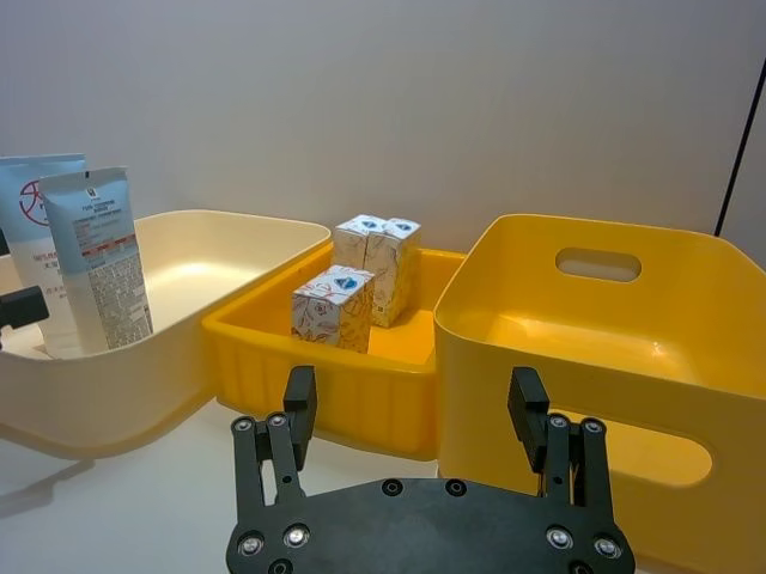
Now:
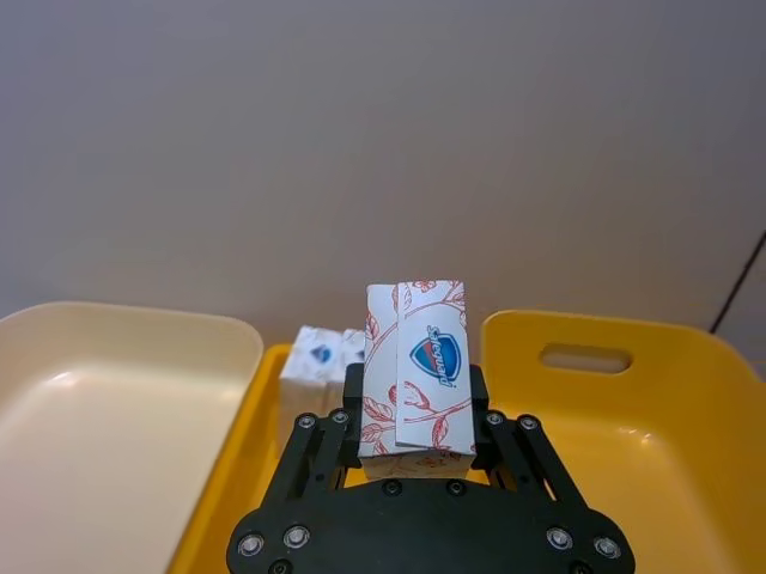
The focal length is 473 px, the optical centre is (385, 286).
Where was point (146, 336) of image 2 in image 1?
[253, 238]
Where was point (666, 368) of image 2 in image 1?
[674, 275]
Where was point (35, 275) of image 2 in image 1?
[191, 190]
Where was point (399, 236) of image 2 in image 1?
[438, 147]
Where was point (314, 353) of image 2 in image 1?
[364, 223]
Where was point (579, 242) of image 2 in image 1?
[580, 147]
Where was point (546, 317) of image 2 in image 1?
[558, 220]
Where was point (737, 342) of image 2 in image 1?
[744, 248]
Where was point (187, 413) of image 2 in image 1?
hidden
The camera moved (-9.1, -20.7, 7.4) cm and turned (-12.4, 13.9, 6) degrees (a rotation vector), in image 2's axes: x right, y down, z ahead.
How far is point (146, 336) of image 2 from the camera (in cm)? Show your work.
Match in image 1: (253, 238)
Lens distortion: small
Without the rotation = (253, 238) rotated by (12.4, -13.9, -6) degrees = (96, 142)
Parallax in y = 142 - 336 = -194 px
Pixels from centre = 142 - 286 = -144 px
Depth = (focal length * move down - pixels from centre * move ahead) / parallax = (473 * (-20.7) - (-144) * 7.4) / (-194) = (-9791.1 - (-1065.6)) / (-194) = -8725.5 / (-194) = 45.0 cm
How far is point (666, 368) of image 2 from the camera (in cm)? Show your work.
Match in image 1: (674, 275)
Lens distortion: small
Without the rotation = (674, 275) rotated by (12.4, -13.9, -6) degrees = (533, 154)
Parallax in y = 154 - 368 = -214 px
Pixels from centre = 154 - 286 = -132 px
Depth = (focal length * move down - pixels from centre * move ahead) / parallax = (473 * (-20.7) - (-132) * 7.4) / (-214) = (-9791.1 - (-976.8)) / (-214) = -8814.3 / (-214) = 41.2 cm
